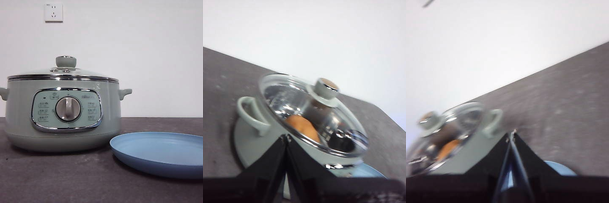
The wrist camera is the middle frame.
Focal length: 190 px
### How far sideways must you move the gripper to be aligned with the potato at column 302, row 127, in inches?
It's 1.3in to the right.

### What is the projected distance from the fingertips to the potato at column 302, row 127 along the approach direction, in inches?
That'd be 8.2in.

